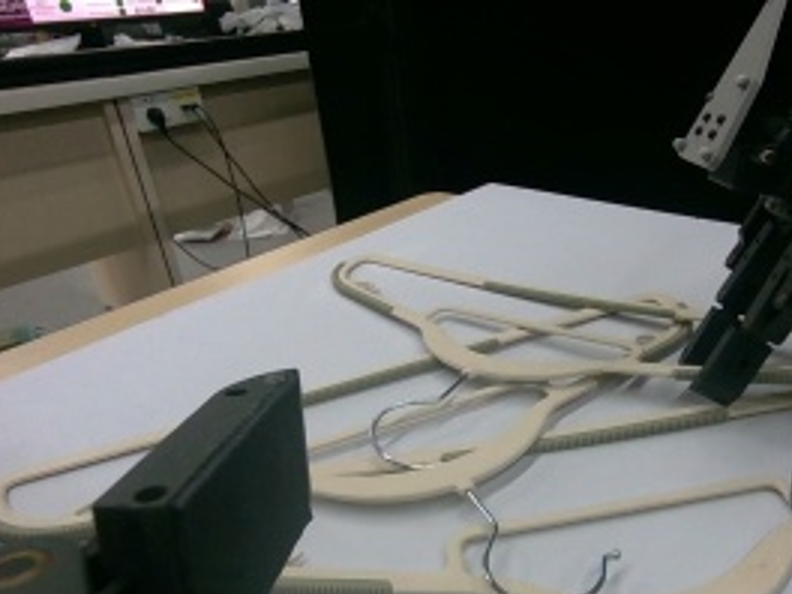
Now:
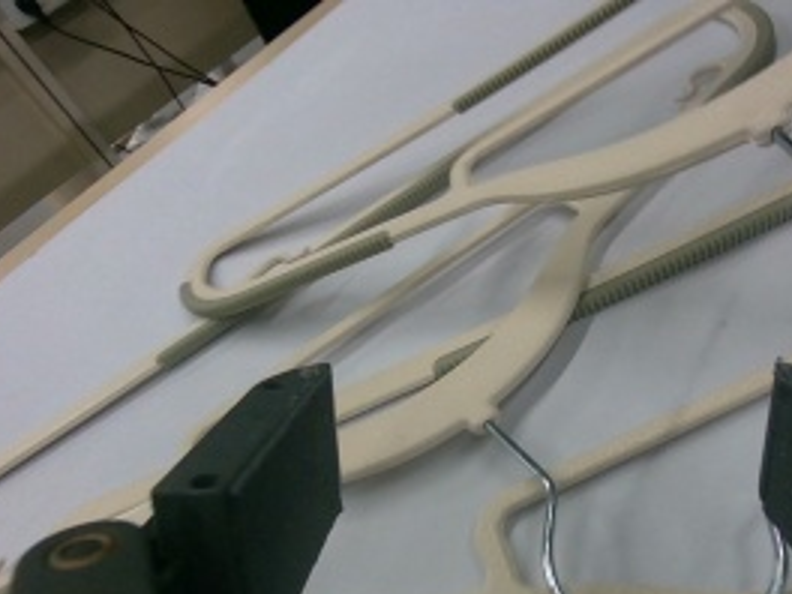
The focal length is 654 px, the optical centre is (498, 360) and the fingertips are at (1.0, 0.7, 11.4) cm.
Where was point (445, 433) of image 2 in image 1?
[440, 490]
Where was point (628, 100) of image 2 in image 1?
[593, 340]
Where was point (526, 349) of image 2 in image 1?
[496, 459]
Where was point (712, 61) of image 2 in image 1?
[651, 333]
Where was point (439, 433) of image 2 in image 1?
[436, 489]
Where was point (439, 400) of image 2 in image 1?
[439, 473]
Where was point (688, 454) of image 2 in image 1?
[573, 533]
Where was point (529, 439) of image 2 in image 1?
[489, 506]
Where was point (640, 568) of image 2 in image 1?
[533, 576]
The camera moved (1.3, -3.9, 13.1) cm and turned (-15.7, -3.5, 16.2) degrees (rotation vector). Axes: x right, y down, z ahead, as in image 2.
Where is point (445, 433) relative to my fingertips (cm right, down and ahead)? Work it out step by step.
Match in image 1: (440, 490)
Lens distortion: small
Corrected for the turn = (440, 490) rotated by (15.7, 3.5, -16.2) degrees = (493, 316)
Parallax in y = 316 - 433 = -117 px
Pixels from centre = 316 - 360 = -44 px
Depth = (focal length * move down - pixels from centre * move ahead) / parallax = (654 * (-3.9) - (-44) * 13.1) / (-117) = (-2550.6 - (-576.4)) / (-117) = -1974.2 / (-117) = 16.9 cm
Right of the camera = (x - centre x) * depth / focal length = (445 - 498) * 16.9 / 654 = -1.4 cm
Down from the camera = (y - centre y) * depth / focal length = (433 - 360) * 16.9 / 654 = 1.9 cm
Offset = (right, down, depth) - fingertips = (-1.4, 1.9, 16.9) - (1.0, 0.7, 11.4) = (-2.4, 1.2, 5.5) cm
Would closing now pinch that exact spot? no
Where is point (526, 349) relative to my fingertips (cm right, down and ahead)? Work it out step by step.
Match in image 1: (496, 459)
Lens distortion: small
Corrected for the turn = (496, 459) rotated by (15.7, 3.5, -16.2) degrees = (538, 272)
Parallax in y = 272 - 349 = -77 px
Pixels from centre = 272 - 360 = -88 px
Depth = (focal length * move down - pixels from centre * move ahead) / parallax = (654 * (-3.9) - (-88) * 13.1) / (-77) = (-2550.6 - (-1152.8)) / (-77) = -1397.8 / (-77) = 18.2 cm
Right of the camera = (x - centre x) * depth / focal length = (526 - 498) * 18.2 / 654 = 0.8 cm
Down from the camera = (y - centre y) * depth / focal length = (349 - 360) * 18.2 / 654 = -0.3 cm
Offset = (right, down, depth) - fingertips = (0.8, -0.3, 18.2) - (1.0, 0.7, 11.4) = (-0.2, -1.0, 6.8) cm
Would closing now pinch that exact spot? no
